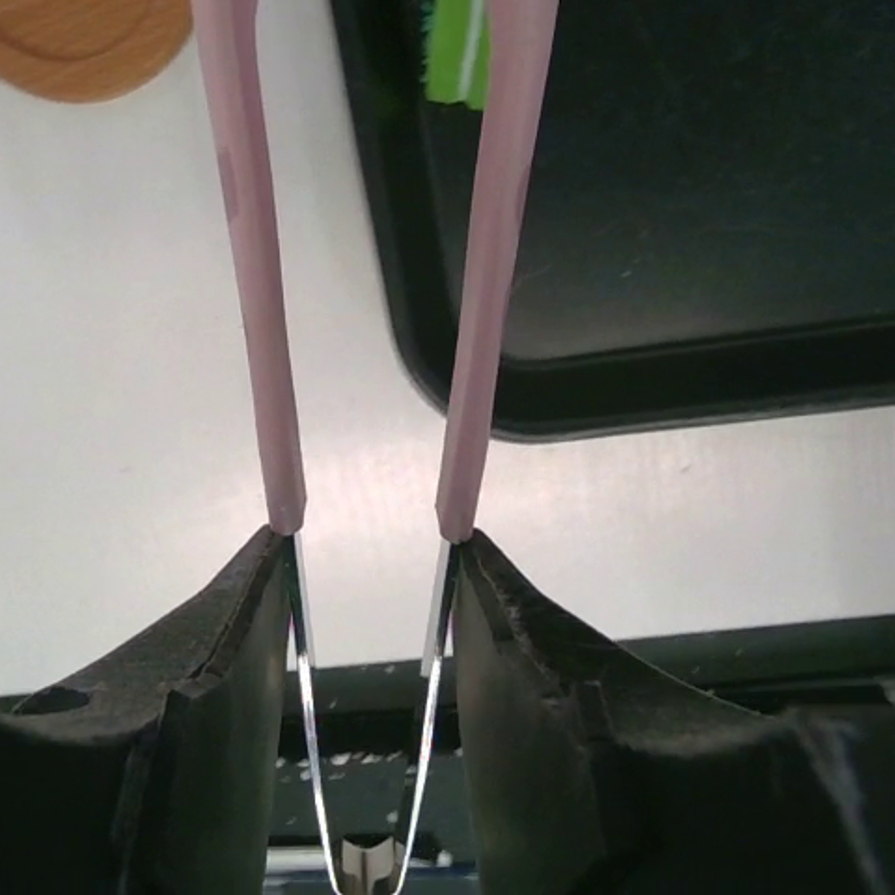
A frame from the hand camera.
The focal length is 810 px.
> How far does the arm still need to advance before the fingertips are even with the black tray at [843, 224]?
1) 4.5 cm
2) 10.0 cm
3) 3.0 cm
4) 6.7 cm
2)
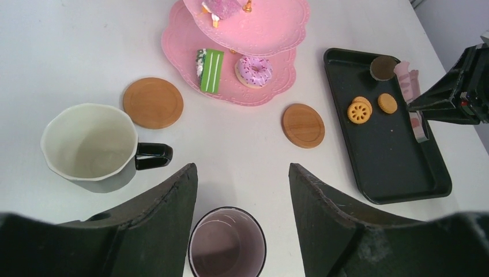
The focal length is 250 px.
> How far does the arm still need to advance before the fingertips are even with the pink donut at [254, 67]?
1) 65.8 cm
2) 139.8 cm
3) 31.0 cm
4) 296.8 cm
3)
